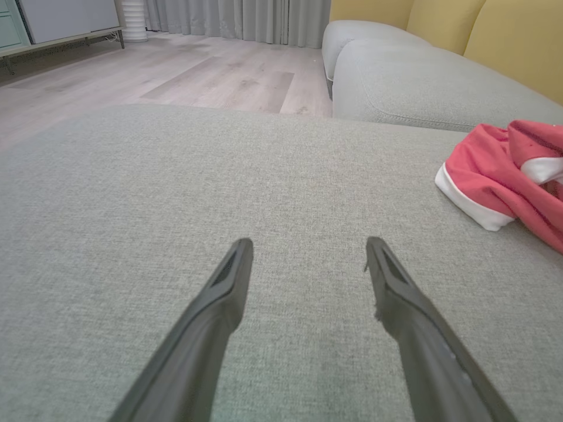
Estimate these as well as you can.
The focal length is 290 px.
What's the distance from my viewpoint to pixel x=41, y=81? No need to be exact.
67 inches or so.
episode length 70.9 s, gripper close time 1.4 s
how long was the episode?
The episode was 70.9 s long.
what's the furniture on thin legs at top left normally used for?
It's a cabinet, normally used for storing household things.
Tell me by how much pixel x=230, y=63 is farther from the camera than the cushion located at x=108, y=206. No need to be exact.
Pixel x=230, y=63 sits 82 inches further back.
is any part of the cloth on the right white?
Yes, it has white edging.
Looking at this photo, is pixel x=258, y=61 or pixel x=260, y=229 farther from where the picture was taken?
That would be pixel x=258, y=61.
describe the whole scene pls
Two dark gripper fingers point out over a large grey fabric surface, with a crumpled red and white cloth on the right. Behind it are grey seats with yellow backs, a pale wood-look floor and a grey curtain. Part of a low cabinet on thin legs shows at the top left.
